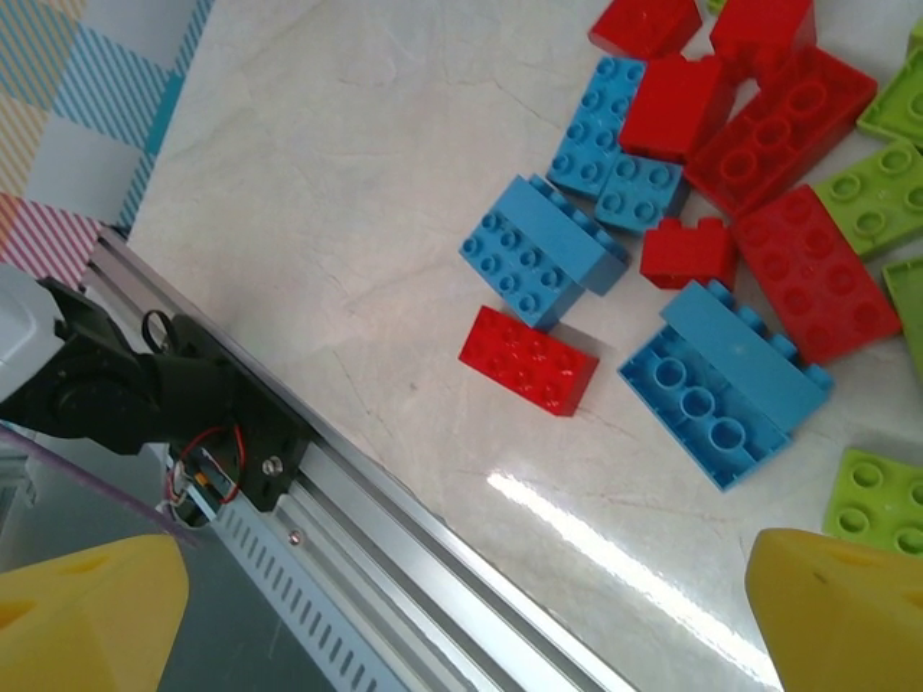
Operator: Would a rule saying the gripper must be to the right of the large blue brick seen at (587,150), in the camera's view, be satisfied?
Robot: no
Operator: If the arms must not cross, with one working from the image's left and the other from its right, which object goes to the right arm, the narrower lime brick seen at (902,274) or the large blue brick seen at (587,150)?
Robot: the narrower lime brick
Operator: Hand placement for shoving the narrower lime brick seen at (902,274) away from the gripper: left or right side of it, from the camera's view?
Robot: left
